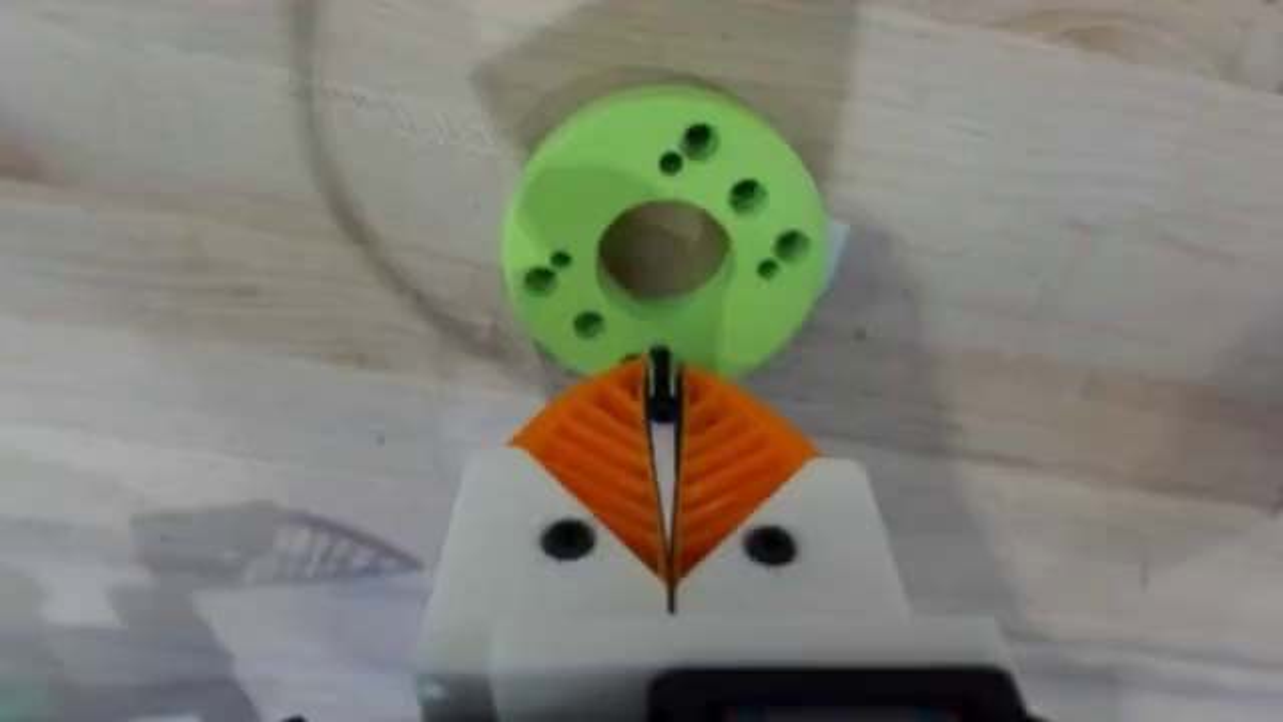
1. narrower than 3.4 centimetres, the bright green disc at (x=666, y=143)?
no
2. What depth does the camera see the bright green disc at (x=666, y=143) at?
0.18 metres
